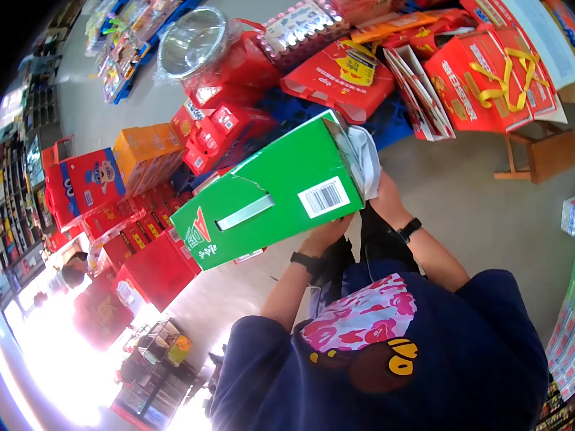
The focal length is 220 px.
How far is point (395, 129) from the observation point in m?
0.896

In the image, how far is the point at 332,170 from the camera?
0.262m

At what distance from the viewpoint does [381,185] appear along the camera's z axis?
0.430 m

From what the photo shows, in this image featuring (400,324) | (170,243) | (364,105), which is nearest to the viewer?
(400,324)

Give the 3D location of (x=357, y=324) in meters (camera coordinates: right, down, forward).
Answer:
(0.083, 0.132, 0.234)

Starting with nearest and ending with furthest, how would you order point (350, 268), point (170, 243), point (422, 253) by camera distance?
point (422, 253) → point (350, 268) → point (170, 243)

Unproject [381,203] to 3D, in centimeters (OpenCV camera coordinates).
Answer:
(19.0, -2.6, 42.0)

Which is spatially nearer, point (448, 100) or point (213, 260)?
point (213, 260)

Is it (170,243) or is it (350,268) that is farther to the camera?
(170,243)

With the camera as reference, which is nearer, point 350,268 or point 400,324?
point 400,324

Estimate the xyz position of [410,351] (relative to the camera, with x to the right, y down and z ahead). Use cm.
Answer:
(11.9, 13.5, 16.3)

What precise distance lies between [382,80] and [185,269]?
3.412 feet

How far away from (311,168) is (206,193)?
0.173 m

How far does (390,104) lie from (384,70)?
0.604 feet

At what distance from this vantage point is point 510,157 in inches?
25.35

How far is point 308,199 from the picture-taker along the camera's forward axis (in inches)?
11.17

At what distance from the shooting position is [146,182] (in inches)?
41.28

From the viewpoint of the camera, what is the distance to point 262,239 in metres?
0.335

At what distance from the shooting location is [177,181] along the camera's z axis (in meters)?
1.448

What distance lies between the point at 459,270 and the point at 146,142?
4.052 feet

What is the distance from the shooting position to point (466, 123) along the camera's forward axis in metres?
0.525

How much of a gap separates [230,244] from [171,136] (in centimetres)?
101.9

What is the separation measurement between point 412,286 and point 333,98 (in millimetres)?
625
